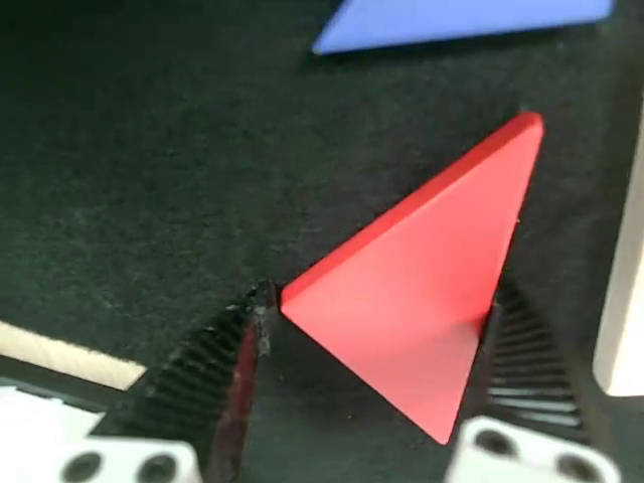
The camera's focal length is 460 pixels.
Judging from the image, how far is point column 498, row 257 from the red triangle at column 423, row 286?
Answer:
About 0.017 meters.
Please tell me whether the red triangle at column 423, row 286 or point column 601, row 452 is farther from the camera.
Answer:
The red triangle at column 423, row 286.
what is distance of point column 49, row 363 to the camera
Answer:
About 0.132 meters.
